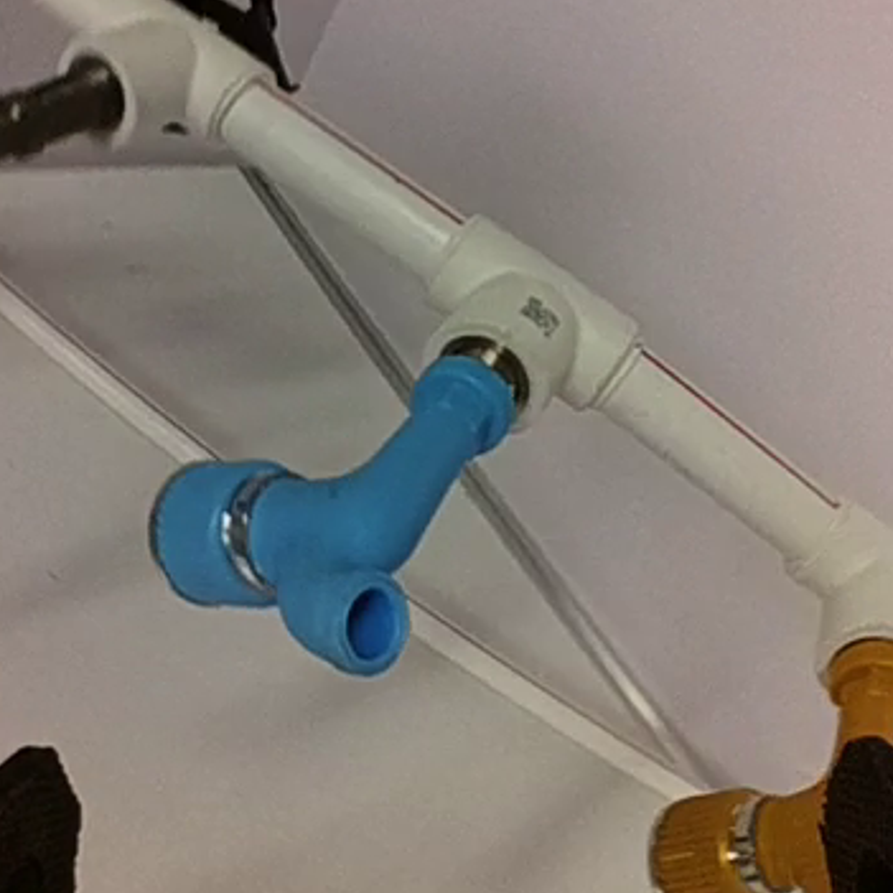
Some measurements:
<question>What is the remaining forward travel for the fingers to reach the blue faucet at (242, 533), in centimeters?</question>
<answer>Approximately 9.8 centimeters</answer>
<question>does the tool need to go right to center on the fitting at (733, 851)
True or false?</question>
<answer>True</answer>
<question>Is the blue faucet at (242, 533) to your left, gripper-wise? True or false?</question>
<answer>True</answer>
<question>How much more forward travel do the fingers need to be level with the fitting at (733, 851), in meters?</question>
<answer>Approximately 0.061 meters</answer>
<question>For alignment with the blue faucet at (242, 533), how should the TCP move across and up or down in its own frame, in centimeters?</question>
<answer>Left: 5.1 centimeters; down: 3.6 centimeters</answer>
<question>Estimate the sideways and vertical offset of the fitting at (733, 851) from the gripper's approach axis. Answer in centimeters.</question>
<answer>Right: 7.4 centimeters; down: 12.2 centimeters</answer>
